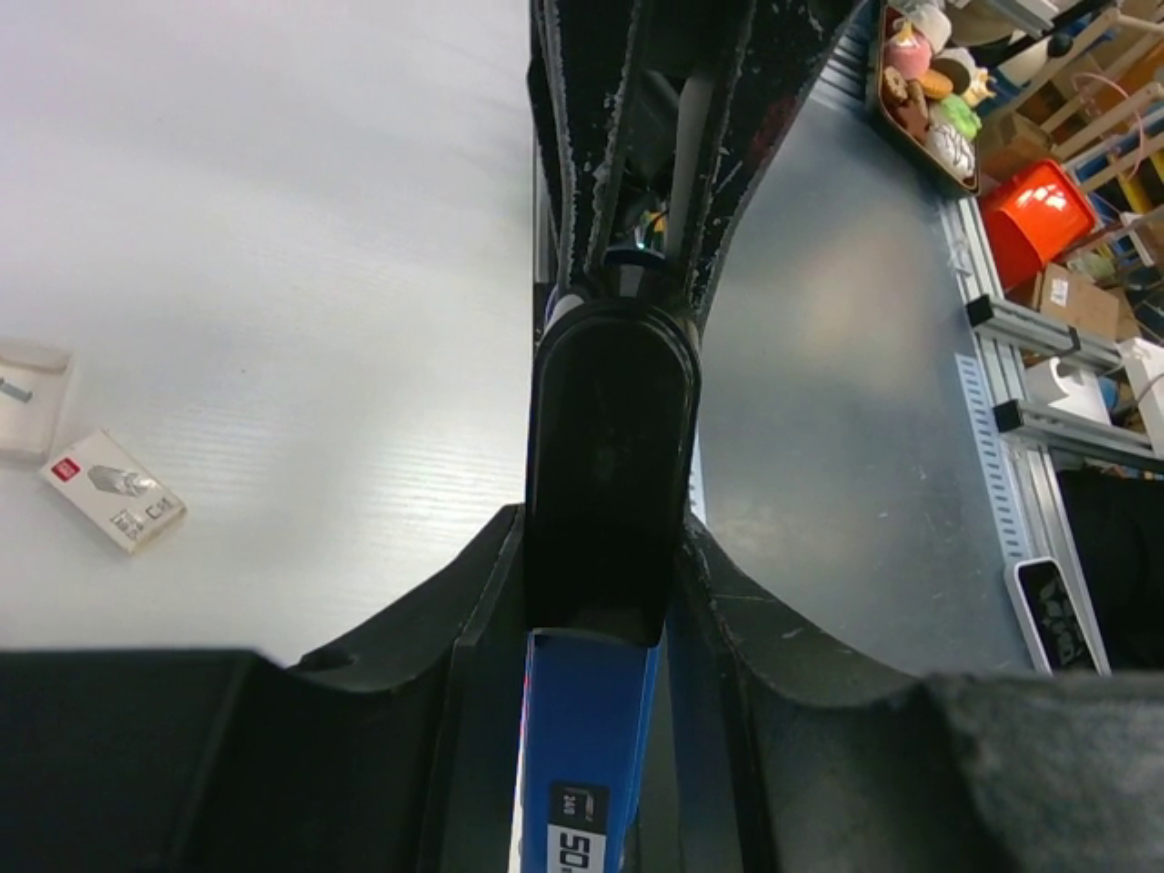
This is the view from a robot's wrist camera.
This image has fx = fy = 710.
<question>distance camera the small whitish box seen at (95, 471)
Measure in centimeters. Answer in a sentence.</question>
<answer>The distance from the camera to the small whitish box seen at (95, 471) is 31.7 centimeters.</answer>
<question>Measure longest side of the small whitish box seen at (95, 471). Measure in centimeters. Answer in a sentence.</question>
<answer>The length of the small whitish box seen at (95, 471) is about 5.4 centimeters.</answer>
